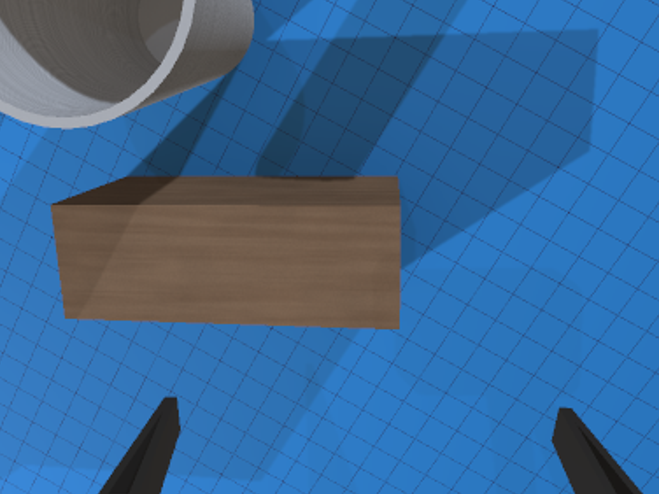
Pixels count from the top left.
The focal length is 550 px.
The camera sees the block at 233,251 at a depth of 20.0 cm.
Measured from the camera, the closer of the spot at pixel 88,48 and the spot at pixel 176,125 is the spot at pixel 88,48.
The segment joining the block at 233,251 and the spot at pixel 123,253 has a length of 4.3 cm.
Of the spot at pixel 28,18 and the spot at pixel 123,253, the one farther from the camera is the spot at pixel 123,253.
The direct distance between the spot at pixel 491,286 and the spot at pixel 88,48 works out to 19.8 cm.
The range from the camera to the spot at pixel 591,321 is 25.7 cm.
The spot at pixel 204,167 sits 25.4 cm from the camera.
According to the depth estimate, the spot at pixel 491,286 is 25.7 cm from the camera.
